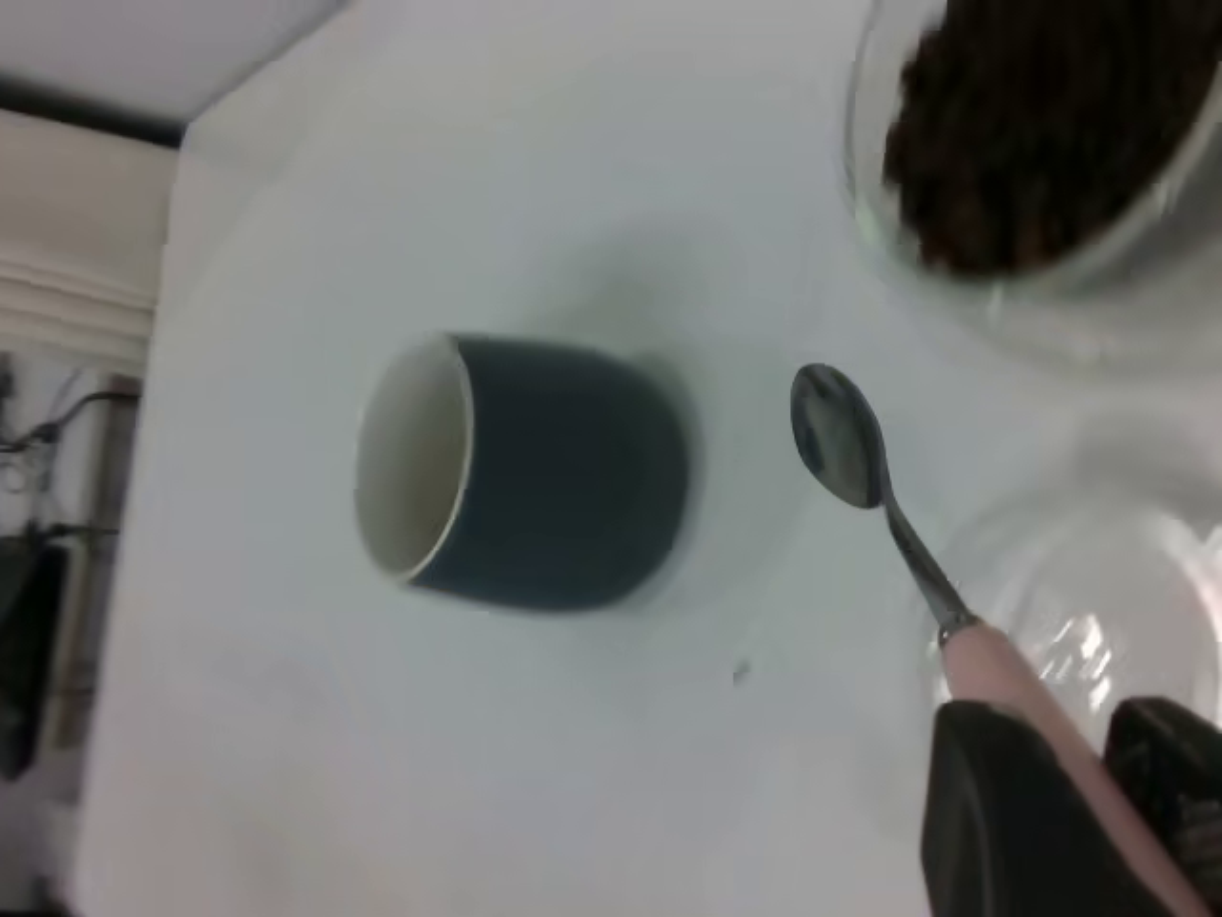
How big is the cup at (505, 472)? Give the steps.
True size: about 11.3 cm
Endpoints: (357, 454), (685, 494)
Size in the image = sqrt((685 - 357)^2 + (494 - 454)^2) = 330 px
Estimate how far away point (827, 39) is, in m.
0.37
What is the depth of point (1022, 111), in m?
0.23
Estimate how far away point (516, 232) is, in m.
0.51
